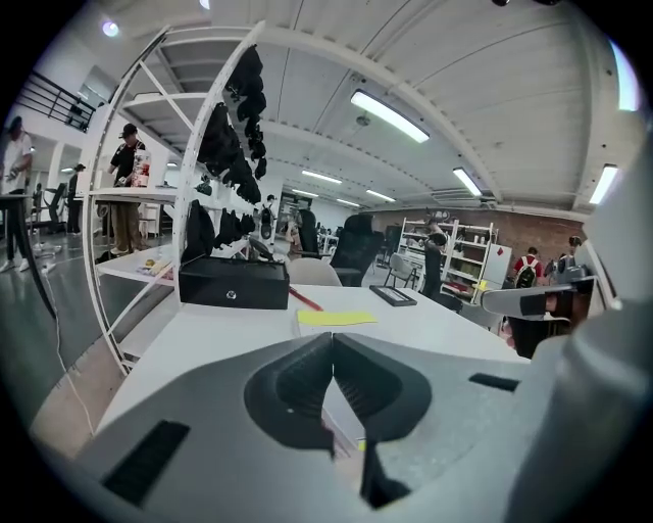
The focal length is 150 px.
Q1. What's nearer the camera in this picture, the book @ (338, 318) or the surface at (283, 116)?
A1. The book @ (338, 318), I think.

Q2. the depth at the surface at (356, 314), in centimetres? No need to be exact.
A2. Estimated at 36 centimetres.

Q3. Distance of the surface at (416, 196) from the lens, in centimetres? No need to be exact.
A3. I'd estimate 438 centimetres.

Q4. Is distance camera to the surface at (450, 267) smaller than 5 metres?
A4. yes

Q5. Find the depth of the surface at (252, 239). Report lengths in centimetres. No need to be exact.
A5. The camera is 197 centimetres from the surface at (252, 239).

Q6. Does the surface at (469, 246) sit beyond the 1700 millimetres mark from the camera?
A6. yes

